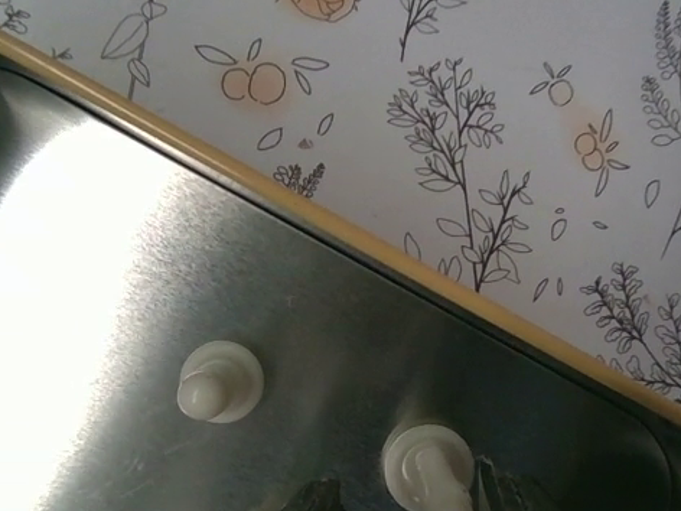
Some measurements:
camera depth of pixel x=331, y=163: 135 mm
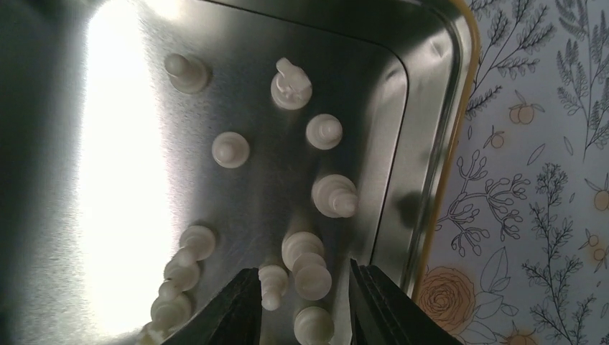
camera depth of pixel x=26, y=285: 137 mm
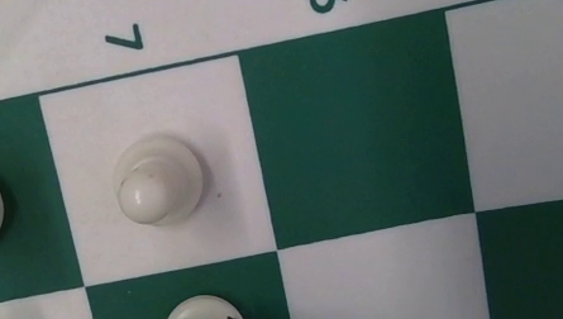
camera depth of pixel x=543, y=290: 108 mm
